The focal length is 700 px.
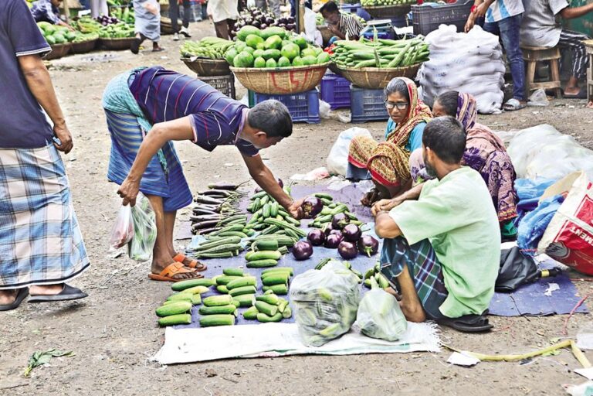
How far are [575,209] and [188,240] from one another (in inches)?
119

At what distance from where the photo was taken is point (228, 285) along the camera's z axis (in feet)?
15.1

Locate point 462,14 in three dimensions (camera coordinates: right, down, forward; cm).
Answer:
(246, -271, 1034)

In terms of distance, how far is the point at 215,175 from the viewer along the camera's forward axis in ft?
24.9

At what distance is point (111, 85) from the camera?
4.81 meters

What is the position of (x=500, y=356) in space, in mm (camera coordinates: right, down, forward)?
(1098, 849, 3752)

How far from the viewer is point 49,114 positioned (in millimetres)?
4441

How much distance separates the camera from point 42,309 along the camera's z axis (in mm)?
4641

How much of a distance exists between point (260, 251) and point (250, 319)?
0.99m

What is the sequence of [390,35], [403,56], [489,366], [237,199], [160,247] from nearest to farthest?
[489,366], [160,247], [237,199], [403,56], [390,35]

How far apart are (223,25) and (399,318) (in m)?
10.4

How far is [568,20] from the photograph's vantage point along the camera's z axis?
10.8 metres

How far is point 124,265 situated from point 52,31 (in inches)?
458

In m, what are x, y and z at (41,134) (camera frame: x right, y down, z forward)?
(-1.61, -0.40, 4.40)

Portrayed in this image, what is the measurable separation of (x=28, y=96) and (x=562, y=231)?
3482 millimetres

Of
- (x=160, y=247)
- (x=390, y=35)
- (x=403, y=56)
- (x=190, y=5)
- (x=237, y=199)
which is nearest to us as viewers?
(x=160, y=247)

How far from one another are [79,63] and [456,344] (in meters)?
13.0

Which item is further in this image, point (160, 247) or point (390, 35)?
point (390, 35)

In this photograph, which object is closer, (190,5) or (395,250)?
(395,250)

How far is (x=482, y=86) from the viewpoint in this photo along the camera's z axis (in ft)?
30.5

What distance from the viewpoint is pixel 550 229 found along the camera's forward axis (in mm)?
4535

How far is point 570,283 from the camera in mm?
4590

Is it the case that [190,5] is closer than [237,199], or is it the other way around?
[237,199]
